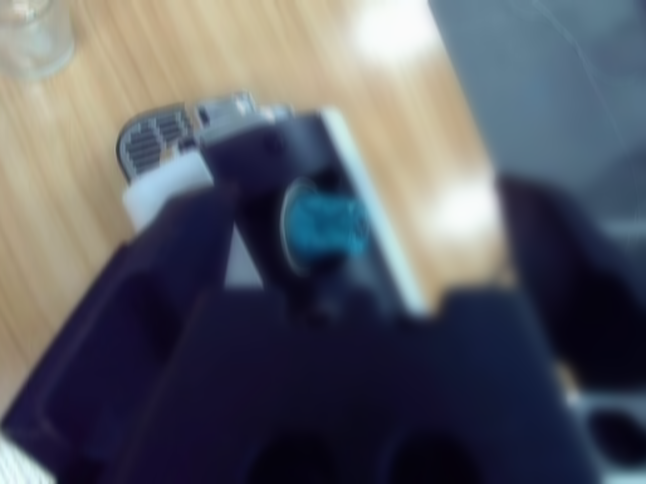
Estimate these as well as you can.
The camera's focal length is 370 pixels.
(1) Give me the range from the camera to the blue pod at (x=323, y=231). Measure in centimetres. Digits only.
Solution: 13.6
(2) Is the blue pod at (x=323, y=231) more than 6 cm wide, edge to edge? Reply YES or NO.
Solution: NO
